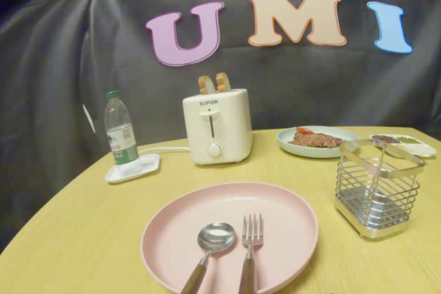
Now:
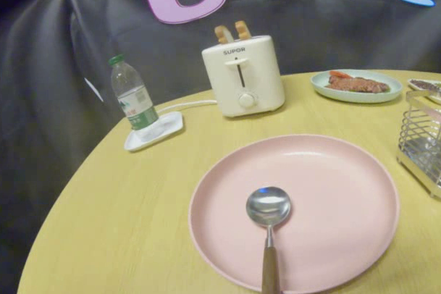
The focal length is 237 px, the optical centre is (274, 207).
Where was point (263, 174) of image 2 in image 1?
[214, 212]
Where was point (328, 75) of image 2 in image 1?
[294, 131]
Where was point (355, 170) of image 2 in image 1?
[290, 213]
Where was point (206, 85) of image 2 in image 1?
[183, 132]
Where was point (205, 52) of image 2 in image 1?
[185, 101]
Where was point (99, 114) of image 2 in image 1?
[89, 143]
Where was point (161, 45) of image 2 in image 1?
[155, 87]
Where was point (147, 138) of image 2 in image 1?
[126, 174]
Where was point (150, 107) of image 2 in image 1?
[133, 146]
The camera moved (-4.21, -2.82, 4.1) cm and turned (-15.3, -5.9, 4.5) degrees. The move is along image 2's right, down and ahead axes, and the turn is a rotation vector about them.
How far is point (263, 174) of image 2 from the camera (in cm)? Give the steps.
Match in image 1: (214, 212)
Lens distortion: too large to triangulate
Estimated depth ≈ 28.8 cm
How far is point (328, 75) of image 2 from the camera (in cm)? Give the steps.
Match in image 1: (294, 131)
Lens distortion: too large to triangulate
Estimated depth ≈ 47.9 cm
